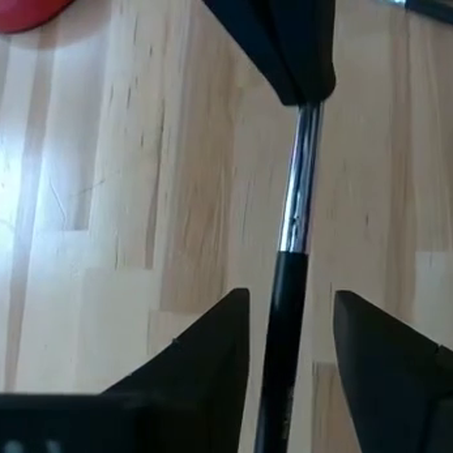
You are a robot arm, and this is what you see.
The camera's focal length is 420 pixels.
how far is the slim brush at (289, 248) off the gripper centerline, left or right? I need it in cm.
Left 0.3 cm
Which vertical way does the arm shift, in its camera's picture, to aim straight at the slim brush at (289, 248)?
Up
What depth does the camera see the slim brush at (289, 248) at? I need it in cm.
10.0 cm
